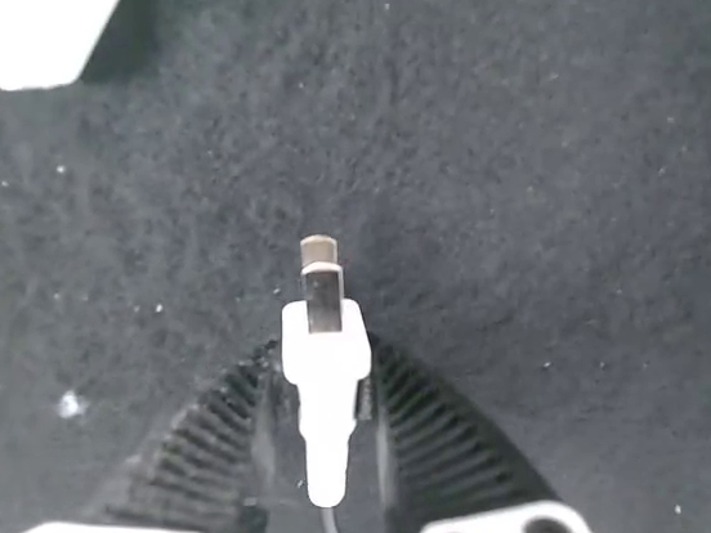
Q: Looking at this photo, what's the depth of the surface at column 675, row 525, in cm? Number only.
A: 15.4
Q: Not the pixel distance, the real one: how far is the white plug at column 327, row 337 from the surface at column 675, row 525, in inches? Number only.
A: 4.5
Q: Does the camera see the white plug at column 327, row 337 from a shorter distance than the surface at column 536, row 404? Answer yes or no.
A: Yes.
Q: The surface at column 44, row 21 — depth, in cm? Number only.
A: 9.3
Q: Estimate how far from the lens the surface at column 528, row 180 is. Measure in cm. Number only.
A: 12.1
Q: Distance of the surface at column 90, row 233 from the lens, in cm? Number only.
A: 12.3
